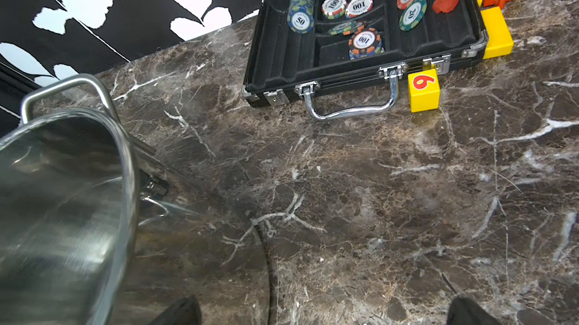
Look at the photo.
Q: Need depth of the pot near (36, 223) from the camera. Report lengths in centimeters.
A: About 24.1 centimeters from the camera.
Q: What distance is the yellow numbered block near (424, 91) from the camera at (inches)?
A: Around 10.0 inches.
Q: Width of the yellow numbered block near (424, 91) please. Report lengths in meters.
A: 0.029 meters
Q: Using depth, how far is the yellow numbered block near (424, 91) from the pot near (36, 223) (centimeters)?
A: Somewhere around 39.0 centimeters.
